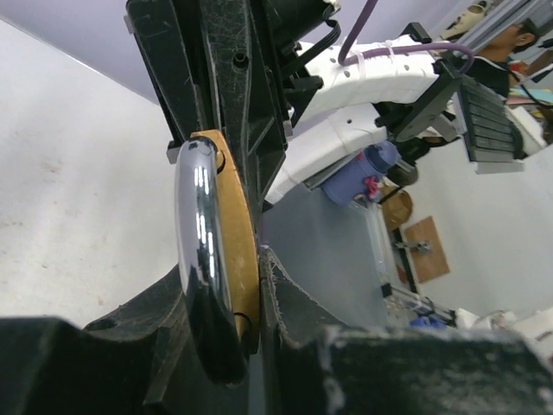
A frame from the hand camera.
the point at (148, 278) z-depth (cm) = 52.6
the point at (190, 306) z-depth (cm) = 8.2
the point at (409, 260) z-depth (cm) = 283.8
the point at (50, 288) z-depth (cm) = 43.4
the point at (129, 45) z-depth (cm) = 69.9
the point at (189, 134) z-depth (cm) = 17.2
